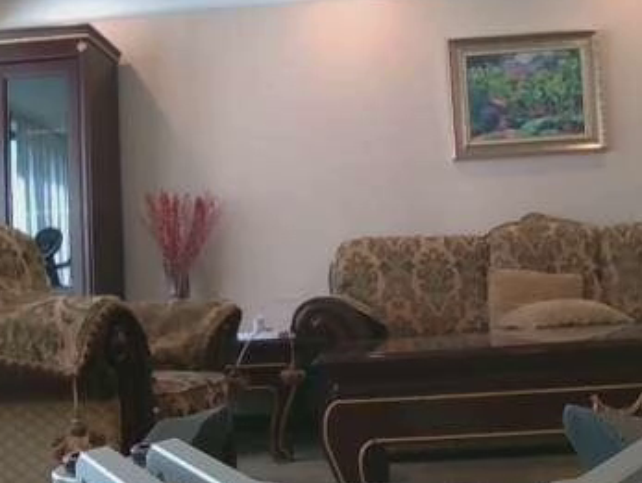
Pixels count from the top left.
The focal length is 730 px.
**Question:** Where in the image do you see any table, and how far from the camera (in feet)?
**Answer:** (633, 376), 5.2ft

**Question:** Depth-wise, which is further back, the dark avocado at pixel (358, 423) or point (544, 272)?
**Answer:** There isn't a dark avocado in this view.

**Question:** Please compute the straight-line distance between point (437, 21) and point (226, 10). Answer in feet.
**Answer:** Around 3.7ft.

**Question:** Point (26, 141) — depth? Answer in feet.
**Answer:** It's roughly 11.9ft from the lens.

